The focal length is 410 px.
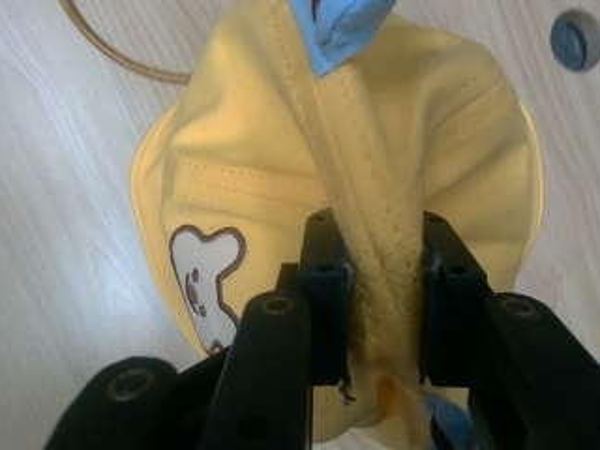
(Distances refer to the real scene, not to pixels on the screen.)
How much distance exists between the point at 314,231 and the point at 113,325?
22.8cm

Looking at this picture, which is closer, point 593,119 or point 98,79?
point 98,79

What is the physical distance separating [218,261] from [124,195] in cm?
18.1

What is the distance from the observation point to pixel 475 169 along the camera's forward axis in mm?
139

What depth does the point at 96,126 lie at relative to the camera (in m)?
0.269

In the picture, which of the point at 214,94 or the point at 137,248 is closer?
the point at 214,94

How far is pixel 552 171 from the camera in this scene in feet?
1.015

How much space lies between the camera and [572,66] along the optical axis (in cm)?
30.8

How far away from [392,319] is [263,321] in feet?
0.106

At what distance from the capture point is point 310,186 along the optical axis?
0.379ft

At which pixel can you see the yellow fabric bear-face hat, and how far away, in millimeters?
(246, 177), 117 millimeters

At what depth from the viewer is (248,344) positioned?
6.3 centimetres

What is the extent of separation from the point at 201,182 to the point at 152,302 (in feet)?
0.590

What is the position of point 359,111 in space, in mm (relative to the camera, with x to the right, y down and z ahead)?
(13, -24, 86)

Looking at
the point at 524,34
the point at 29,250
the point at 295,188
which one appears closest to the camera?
the point at 295,188

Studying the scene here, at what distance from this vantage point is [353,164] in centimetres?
8.7

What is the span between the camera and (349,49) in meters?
0.085

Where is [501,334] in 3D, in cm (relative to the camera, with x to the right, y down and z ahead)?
(3.2, 1.7, 6.2)
